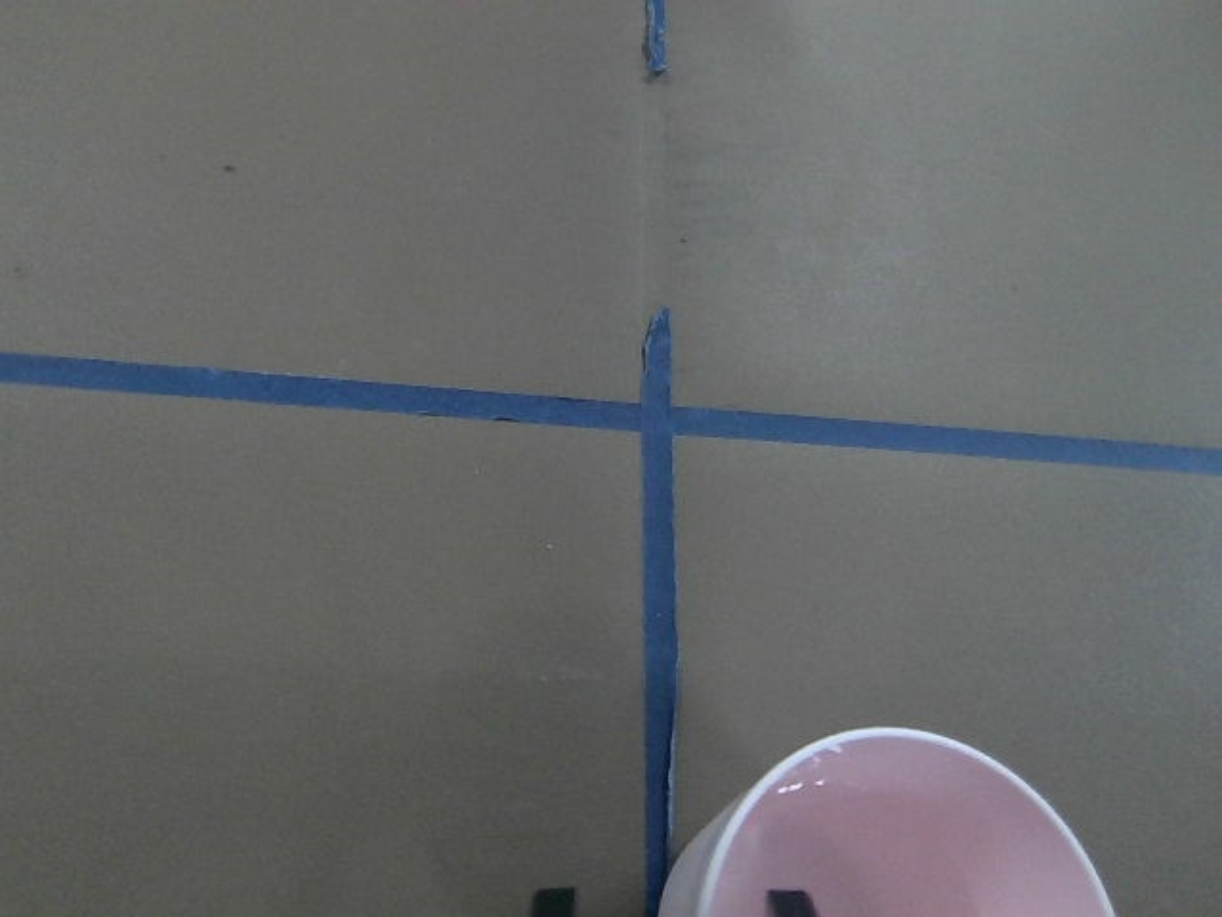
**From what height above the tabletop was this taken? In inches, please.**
About 9.6 inches

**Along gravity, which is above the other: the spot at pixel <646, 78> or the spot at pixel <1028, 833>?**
The spot at pixel <1028, 833>

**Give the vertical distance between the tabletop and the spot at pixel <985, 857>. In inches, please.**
About 1.7 inches

